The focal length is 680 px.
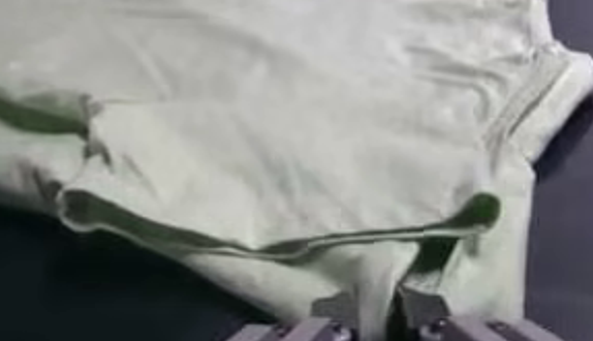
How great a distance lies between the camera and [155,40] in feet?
1.443

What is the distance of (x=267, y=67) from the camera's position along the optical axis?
1.283 ft

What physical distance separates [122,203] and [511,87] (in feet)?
0.656

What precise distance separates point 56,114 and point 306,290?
0.536ft

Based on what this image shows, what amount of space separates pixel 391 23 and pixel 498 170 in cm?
18.5

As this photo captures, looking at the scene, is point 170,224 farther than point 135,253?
No

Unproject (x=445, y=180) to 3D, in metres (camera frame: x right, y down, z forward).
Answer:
(0.061, 0.004, 0.277)

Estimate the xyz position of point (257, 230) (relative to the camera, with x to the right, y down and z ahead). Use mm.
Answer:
(-15, 23, 267)

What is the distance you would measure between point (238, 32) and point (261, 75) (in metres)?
0.056

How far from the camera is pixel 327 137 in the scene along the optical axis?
1.035 ft

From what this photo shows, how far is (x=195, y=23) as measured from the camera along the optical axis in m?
0.451

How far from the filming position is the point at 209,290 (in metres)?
0.266

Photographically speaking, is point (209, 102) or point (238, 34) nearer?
point (209, 102)

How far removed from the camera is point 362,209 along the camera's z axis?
26.9 centimetres

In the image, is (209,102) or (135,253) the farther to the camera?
(209,102)

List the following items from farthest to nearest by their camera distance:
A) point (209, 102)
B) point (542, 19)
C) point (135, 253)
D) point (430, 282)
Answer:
1. point (542, 19)
2. point (209, 102)
3. point (135, 253)
4. point (430, 282)

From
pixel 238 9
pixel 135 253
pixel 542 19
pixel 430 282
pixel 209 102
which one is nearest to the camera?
pixel 430 282

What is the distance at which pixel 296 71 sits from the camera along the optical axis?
382 mm

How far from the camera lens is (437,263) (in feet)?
0.853

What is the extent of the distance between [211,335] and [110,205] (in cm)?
6.1

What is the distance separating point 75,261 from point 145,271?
1.28 inches

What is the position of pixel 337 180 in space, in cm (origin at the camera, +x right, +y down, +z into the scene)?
(1.8, 0.4, 28.4)

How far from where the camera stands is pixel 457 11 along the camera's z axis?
438 millimetres
